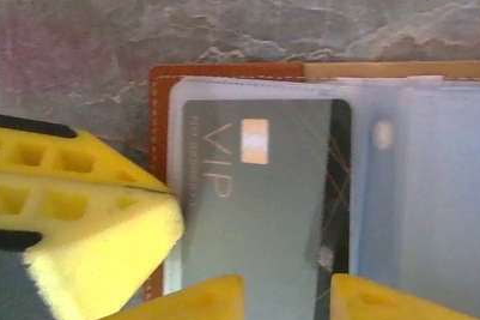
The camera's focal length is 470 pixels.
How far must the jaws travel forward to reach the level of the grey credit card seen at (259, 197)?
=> about 1.1 in
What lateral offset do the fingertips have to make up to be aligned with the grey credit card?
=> 0.3 in to the left
